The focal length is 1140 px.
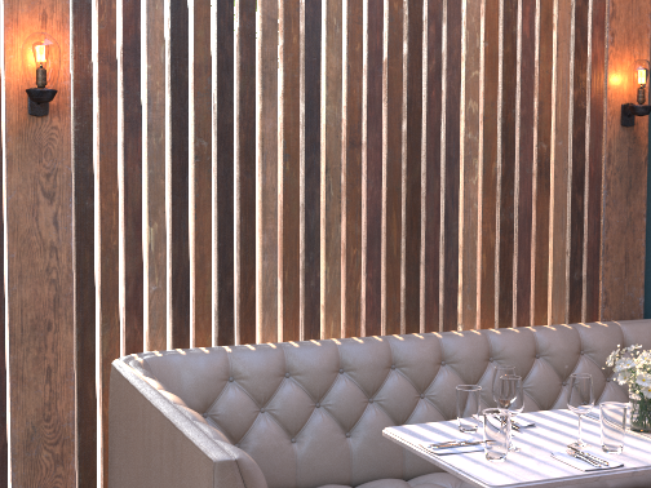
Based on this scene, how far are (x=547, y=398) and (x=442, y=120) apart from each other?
1335 mm

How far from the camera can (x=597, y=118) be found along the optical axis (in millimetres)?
5403

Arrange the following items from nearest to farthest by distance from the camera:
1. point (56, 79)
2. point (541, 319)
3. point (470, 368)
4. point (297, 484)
point (56, 79)
point (297, 484)
point (470, 368)
point (541, 319)

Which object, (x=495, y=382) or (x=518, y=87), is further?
(x=518, y=87)

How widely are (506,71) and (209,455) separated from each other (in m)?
2.77

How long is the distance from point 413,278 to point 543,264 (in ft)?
2.22

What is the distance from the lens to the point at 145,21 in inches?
182

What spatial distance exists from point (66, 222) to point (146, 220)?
1.07 feet

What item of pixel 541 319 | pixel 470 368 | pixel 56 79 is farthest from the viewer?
pixel 541 319

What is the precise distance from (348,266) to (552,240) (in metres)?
1.05

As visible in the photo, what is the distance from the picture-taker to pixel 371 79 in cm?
497

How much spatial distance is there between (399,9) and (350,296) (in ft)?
4.19

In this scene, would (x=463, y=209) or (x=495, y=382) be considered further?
(x=463, y=209)

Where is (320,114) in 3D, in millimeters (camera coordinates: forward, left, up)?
(4902, 18, 557)

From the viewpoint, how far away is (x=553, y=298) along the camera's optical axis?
5394 millimetres

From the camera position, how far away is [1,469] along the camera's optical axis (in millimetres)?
4550

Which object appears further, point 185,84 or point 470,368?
point 470,368

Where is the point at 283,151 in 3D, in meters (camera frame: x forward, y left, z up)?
(4.86, 0.18, 0.39)

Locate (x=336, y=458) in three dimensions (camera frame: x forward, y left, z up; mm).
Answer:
(4691, -46, -881)

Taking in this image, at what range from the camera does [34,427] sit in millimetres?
4573

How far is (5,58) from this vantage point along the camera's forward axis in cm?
442

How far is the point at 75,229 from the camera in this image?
180 inches

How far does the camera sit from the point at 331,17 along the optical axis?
4.88m
